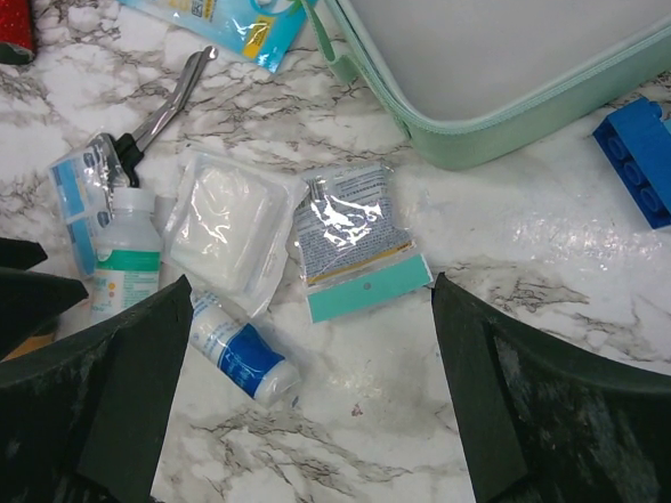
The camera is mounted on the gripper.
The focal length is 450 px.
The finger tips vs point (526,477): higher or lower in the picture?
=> higher
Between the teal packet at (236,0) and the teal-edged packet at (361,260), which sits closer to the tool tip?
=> teal-edged packet
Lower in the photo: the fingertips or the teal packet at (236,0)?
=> the fingertips
